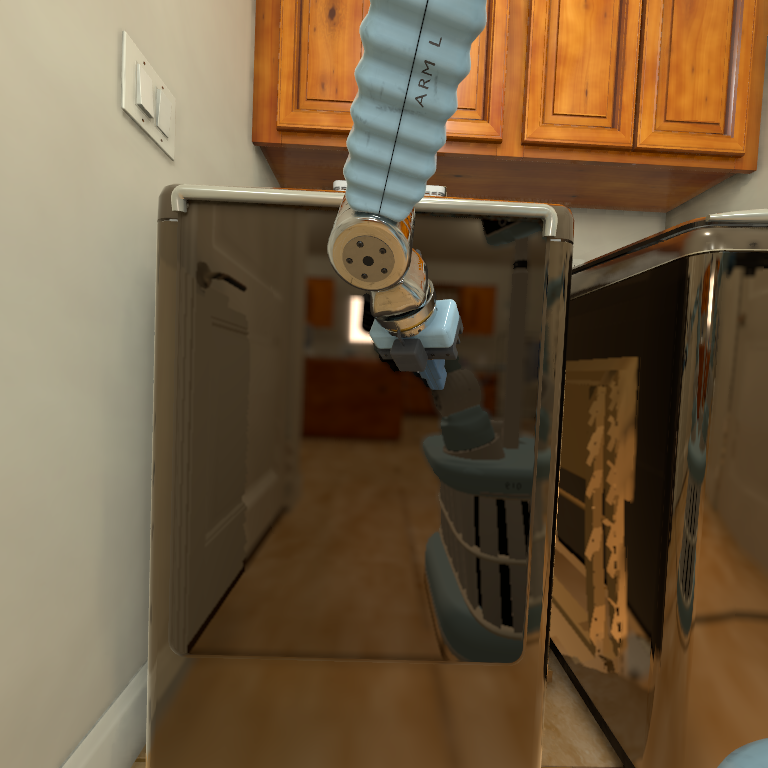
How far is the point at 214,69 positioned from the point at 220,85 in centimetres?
3.2

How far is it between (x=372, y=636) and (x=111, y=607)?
0.443 meters

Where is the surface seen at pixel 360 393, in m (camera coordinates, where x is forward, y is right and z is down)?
(0.465, -0.035, 0.014)

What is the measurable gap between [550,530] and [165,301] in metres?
0.719

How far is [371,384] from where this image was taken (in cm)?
46.4

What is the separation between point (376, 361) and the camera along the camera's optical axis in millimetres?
463

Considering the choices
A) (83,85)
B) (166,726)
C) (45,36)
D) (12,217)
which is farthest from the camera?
(166,726)

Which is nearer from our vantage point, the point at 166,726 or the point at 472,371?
the point at 472,371

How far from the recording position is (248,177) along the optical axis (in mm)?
979

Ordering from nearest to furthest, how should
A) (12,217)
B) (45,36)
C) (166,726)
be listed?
1. (12,217)
2. (45,36)
3. (166,726)

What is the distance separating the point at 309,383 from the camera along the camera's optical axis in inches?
18.22

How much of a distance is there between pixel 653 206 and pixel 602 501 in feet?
4.356

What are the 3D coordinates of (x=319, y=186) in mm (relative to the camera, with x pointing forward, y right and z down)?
(1259, -258, -791)

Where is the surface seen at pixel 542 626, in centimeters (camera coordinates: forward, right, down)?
(52.1, 26.3, 40.2)

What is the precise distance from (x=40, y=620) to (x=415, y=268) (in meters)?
0.651

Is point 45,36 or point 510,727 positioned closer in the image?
point 45,36

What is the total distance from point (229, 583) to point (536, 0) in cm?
171.0

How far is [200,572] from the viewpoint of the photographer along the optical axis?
46.9 centimetres

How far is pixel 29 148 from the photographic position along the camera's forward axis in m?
0.378

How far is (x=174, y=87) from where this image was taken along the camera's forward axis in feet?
2.056

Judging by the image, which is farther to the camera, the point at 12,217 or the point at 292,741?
the point at 292,741

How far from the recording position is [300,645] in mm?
475

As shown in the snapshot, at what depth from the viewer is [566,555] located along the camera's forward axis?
79.5cm
